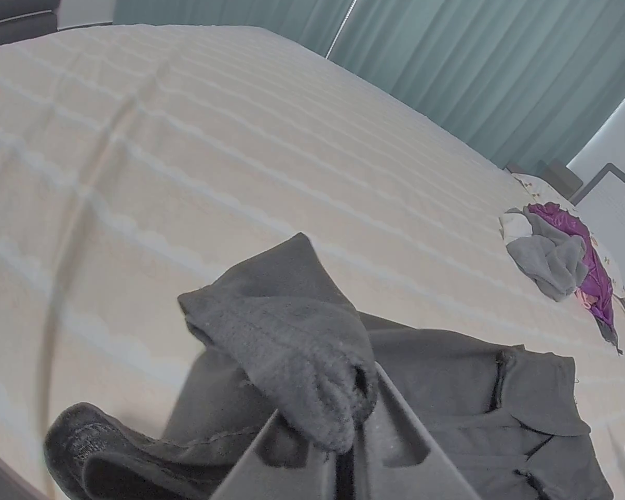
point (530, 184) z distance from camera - 107.9 centimeters
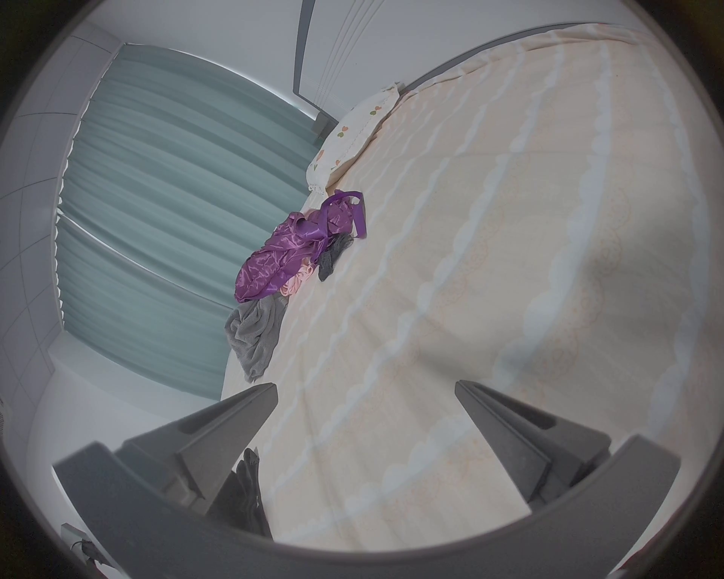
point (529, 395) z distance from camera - 6.9 centimeters
